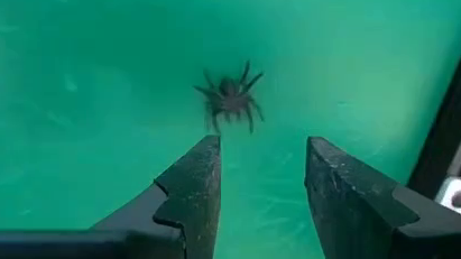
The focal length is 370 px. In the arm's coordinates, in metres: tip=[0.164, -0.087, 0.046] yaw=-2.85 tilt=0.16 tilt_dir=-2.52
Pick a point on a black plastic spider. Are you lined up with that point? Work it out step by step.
Black plastic spider: pixel (230, 101)
Where the gripper would land: (240, 97)
Error right in the image ~ -0.005 m
Error up in the image ~ -0.002 m
Image right, in the arm's axes = (cos(yaw), sin(yaw)) = (cos(-2.85), sin(-2.85)) = (-0.958, -0.287)
Image up, in the arm's axes = (-sin(yaw), cos(yaw)) = (0.287, -0.958)
Move = error right * image right + error up * image up = -0.005 * (-0.958, -0.287) + (-0.002) * (0.287, -0.958) = (0.004, 0.003) m
Goal = tip + move = (0.164, -0.087) + (0.004, 0.003) = (0.168, -0.084) m
Length of the move = sqrt(0.004**2 + 0.003**2) = 0.005 m
Lined up (within 0.02 m)? 0.005 < 0.02, so yes
